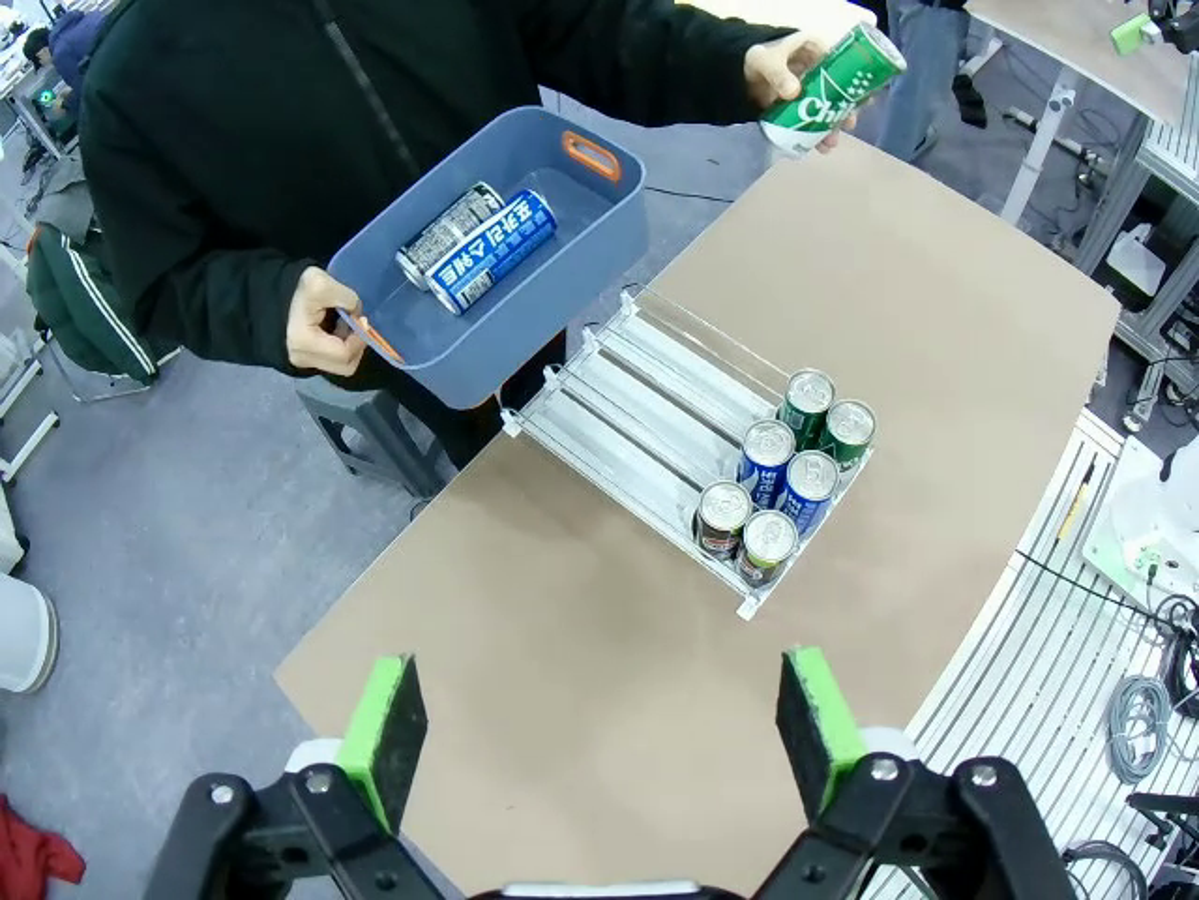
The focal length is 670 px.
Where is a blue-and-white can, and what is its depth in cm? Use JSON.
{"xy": [521, 225], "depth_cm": 62.4}
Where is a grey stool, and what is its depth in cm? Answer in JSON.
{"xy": [394, 458], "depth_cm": 162.0}
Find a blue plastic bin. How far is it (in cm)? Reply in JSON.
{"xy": [589, 179], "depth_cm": 66.8}
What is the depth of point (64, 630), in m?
1.711
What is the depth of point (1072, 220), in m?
2.002
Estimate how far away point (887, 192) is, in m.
0.948
